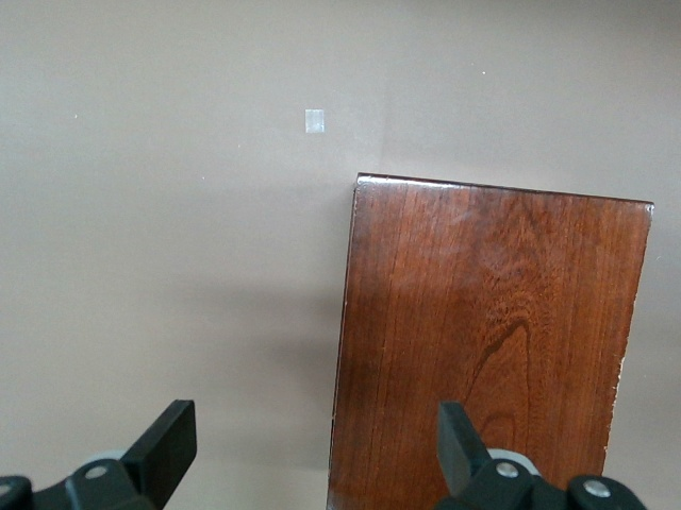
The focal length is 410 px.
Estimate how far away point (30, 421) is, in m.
0.594
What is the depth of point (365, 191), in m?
0.348
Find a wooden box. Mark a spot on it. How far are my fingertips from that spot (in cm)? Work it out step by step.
Where the fingertips would meet: at (317, 415), depth: about 16.4 cm
Wooden box: at (490, 340), depth: about 36.7 cm
Forward = object depth - fingertip depth = 36.7 - 16.4 = 20.3 cm
Right of the fingertips: about 14.1 cm
Down from the fingertips: about 1.0 cm
Total distance = sqrt(forward^2 + right^2 + down^2) = sqrt(20.3^2 + 14.1^2 + 1.0^2) = 24.7 cm
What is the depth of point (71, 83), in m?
0.532
